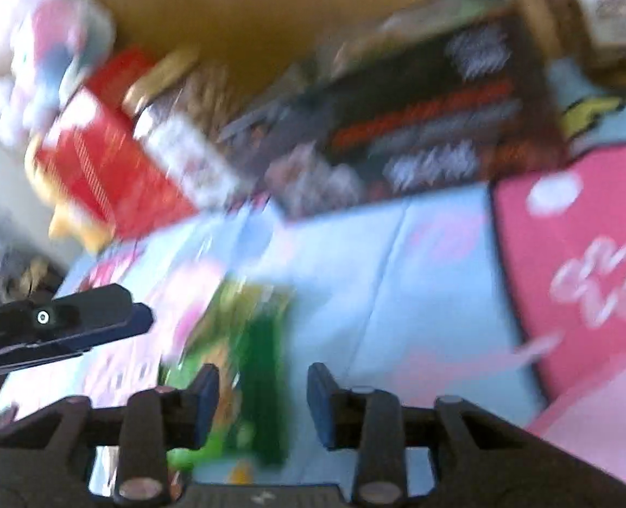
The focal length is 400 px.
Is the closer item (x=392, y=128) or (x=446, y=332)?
(x=446, y=332)

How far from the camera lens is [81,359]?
0.34 metres

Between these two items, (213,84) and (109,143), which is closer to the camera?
(213,84)

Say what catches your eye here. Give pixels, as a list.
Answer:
- green packet (250, 363)

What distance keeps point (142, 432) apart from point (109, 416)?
0.02 metres

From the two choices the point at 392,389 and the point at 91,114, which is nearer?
the point at 392,389

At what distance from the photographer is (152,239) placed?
0.47 meters

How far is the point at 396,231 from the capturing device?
211 mm

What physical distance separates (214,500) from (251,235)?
26.8 cm

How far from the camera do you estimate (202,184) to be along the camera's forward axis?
37.6cm

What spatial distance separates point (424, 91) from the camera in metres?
0.18

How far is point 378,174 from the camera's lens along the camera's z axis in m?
0.23

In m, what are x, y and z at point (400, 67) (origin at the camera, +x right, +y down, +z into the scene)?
(0.044, -0.089, 0.176)

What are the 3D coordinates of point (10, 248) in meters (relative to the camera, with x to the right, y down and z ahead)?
(-0.638, -0.022, 0.686)

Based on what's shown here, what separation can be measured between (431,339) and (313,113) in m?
0.14

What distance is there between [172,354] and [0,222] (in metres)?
0.75

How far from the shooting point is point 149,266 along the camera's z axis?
0.41 metres

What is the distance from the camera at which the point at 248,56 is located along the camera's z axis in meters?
0.41
